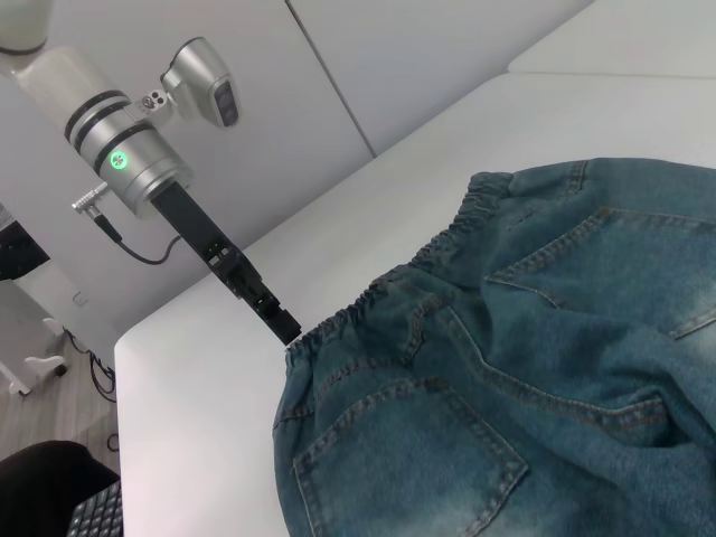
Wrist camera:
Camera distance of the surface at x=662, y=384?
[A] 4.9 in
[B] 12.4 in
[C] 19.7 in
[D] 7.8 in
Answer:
B
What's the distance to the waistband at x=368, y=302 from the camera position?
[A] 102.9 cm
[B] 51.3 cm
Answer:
B
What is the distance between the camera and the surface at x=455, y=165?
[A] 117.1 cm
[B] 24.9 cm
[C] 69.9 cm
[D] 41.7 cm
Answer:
C
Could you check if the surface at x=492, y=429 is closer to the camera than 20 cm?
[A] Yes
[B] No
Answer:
B
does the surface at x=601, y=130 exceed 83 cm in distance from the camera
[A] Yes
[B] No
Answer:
B
